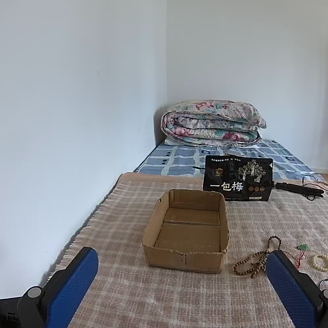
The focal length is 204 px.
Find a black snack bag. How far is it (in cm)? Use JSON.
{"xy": [237, 179], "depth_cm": 65.2}
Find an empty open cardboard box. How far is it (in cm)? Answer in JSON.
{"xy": [186, 238], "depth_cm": 49.2}
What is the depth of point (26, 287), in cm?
29.8
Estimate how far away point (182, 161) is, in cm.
108.9
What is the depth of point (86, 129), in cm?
53.2
